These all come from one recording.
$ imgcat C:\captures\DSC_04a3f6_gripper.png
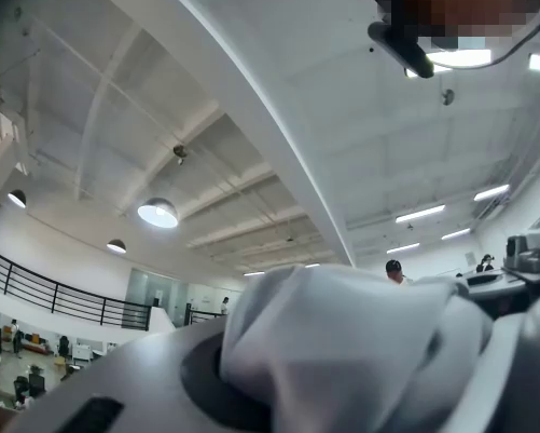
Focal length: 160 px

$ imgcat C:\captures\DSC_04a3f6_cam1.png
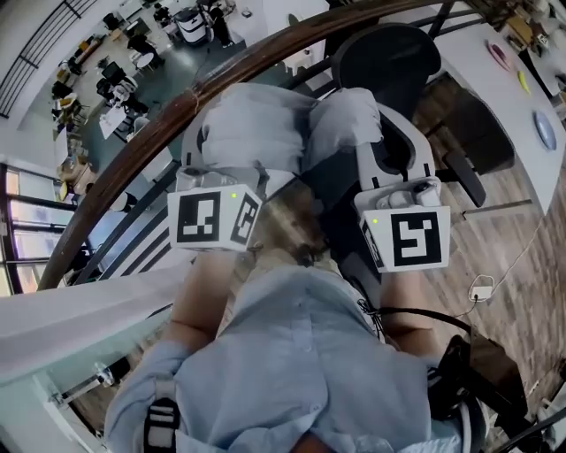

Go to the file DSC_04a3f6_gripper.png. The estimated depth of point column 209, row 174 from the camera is 3.37 m.
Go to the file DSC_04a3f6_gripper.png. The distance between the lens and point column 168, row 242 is 5.57 m.
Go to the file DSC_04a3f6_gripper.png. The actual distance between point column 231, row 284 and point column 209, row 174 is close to 5.90 m.
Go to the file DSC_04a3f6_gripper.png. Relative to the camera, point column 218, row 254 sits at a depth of 6.76 m.
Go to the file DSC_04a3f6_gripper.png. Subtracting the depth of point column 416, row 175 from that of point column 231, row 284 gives 4.42 m.
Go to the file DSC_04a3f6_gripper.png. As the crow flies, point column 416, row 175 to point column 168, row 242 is 8.01 m.
